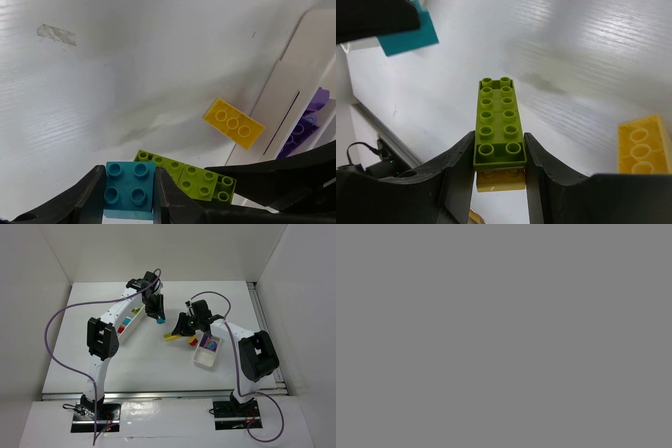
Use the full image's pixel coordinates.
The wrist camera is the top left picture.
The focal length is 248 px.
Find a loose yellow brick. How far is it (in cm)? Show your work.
Location: (233, 122)
Edges: (209, 107), (256, 138)
Size in the image = √((256 − 209)² + (138 − 107)²) = 56 px
Physical size ≈ 6.5 cm
Distance = focal length × physical size / size in the image = 248 × 6.5 / 56 = 28.8 cm
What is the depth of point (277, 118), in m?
0.287
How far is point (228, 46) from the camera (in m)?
0.261
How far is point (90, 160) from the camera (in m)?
0.277
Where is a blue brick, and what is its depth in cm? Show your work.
Location: (130, 189)
Edges: (127, 218), (130, 162)
Size in the image = √((130 − 127)² + (218 − 162)²) = 56 px
Physical size ≈ 3.4 cm
Distance = focal length × physical size / size in the image = 248 × 3.4 / 56 = 15.1 cm
